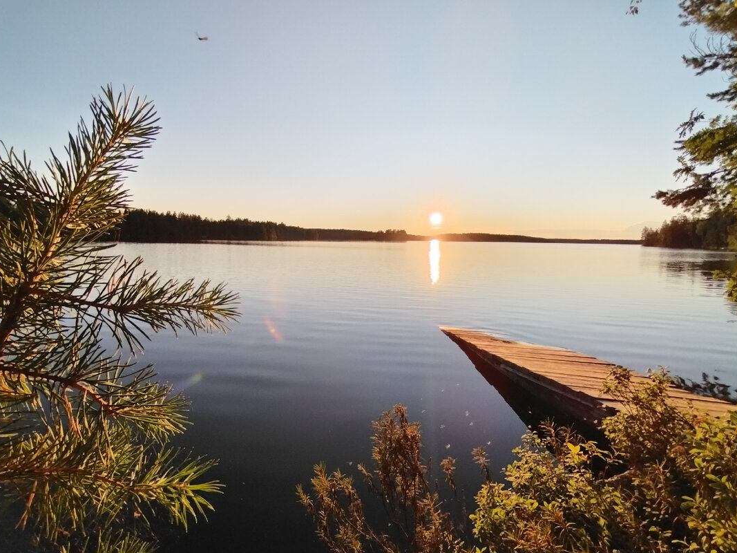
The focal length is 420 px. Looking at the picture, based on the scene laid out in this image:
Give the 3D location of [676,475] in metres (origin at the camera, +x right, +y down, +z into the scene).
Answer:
(2.81, 1.81, 3.87)

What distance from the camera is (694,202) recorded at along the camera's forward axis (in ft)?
48.5

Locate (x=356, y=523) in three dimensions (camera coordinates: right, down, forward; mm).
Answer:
(-138, 2863, 4860)

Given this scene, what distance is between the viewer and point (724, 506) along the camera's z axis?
214cm

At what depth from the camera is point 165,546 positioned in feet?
20.4

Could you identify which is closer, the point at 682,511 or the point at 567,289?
the point at 682,511

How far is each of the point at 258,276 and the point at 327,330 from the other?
23.5 meters

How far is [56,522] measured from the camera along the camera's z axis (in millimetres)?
1230

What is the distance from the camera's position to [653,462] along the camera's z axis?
394 centimetres

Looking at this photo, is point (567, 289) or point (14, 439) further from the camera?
point (567, 289)

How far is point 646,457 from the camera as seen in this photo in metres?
4.14

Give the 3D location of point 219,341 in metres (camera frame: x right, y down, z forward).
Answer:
(-6.70, 2.93, 18.73)

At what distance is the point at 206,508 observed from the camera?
7.21 m

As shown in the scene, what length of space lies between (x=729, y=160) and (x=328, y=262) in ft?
207

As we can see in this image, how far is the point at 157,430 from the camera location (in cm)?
147

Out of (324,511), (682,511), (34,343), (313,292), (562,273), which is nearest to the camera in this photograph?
(34,343)

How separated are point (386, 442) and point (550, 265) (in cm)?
7653

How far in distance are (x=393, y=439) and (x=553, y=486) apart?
167 centimetres

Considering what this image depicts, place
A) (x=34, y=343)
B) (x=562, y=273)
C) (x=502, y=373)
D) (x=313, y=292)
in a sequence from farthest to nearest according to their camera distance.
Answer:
1. (x=562, y=273)
2. (x=313, y=292)
3. (x=502, y=373)
4. (x=34, y=343)

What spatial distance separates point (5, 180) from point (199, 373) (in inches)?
566

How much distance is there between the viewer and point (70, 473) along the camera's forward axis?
1.14 metres

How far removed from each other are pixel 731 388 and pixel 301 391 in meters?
14.7

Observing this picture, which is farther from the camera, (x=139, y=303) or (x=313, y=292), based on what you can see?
(x=313, y=292)
